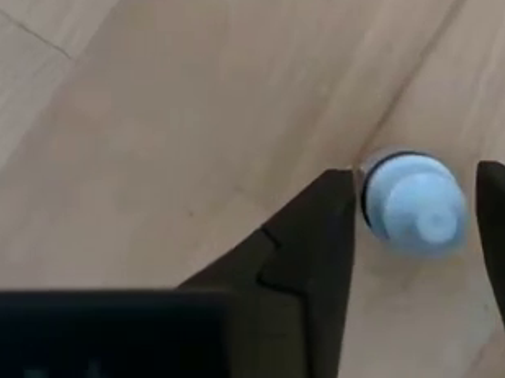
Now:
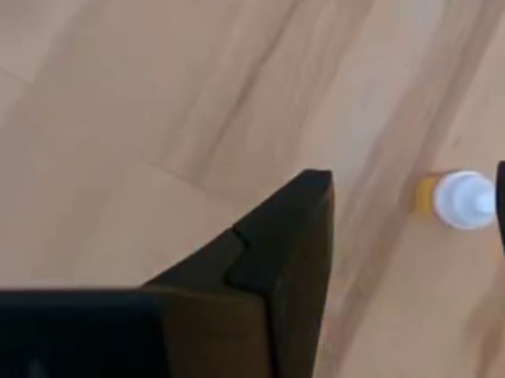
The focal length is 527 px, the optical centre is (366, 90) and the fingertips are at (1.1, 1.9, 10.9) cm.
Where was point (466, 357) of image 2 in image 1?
out of view
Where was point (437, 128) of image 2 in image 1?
out of view
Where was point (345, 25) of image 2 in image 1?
out of view
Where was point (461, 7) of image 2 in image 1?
out of view
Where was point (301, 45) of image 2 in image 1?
[483, 38]
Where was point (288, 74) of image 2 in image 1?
[459, 80]
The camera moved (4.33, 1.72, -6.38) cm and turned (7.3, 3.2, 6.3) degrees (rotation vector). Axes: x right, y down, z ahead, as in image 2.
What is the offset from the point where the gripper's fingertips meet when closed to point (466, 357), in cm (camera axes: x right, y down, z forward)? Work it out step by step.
Same point in image 1: out of view, so can't triangulate
Depth ≈ 17.8 cm
Right of the camera = (x - centre x) · depth / focal length = (466 - 366) · 17.8 / 527 = 3.4 cm
Down from the camera = (y - centre y) · depth / focal length = (357 - 90) · 17.8 / 527 = 9.0 cm
Offset = (right, down, depth) - fingertips = (3.4, 9.0, 17.8) - (1.1, 1.9, 10.9) = (2.3, 7.1, 6.9) cm
Between the fingers? no
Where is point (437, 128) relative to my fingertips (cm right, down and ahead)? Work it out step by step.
Same point in image 1: out of view, so can't triangulate
Depth ≈ 19.1 cm
Right of the camera = (x - centre x) · depth / focal length = (437 - 366) · 19.1 / 527 = 2.6 cm
Down from the camera = (y - centre y) · depth / focal length = (128 - 90) · 19.1 / 527 = 1.4 cm
Offset = (right, down, depth) - fingertips = (2.6, 1.4, 19.1) - (1.1, 1.9, 10.9) = (1.5, -0.5, 8.2) cm
Between the fingers? no
